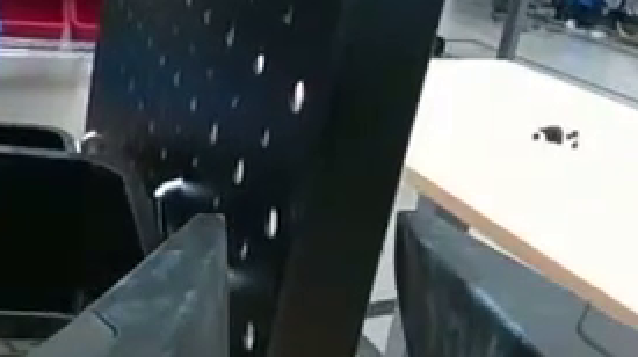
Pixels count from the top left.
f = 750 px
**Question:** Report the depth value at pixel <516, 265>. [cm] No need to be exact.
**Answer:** Around 9 cm.

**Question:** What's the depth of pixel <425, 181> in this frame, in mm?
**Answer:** Roughly 1062 mm.

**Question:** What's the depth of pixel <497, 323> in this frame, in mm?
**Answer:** Maybe 76 mm.

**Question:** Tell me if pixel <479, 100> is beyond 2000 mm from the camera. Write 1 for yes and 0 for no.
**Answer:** 0

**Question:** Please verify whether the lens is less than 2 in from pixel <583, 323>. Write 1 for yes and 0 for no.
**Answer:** 0

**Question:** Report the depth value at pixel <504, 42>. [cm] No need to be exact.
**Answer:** I'd say 368 cm.

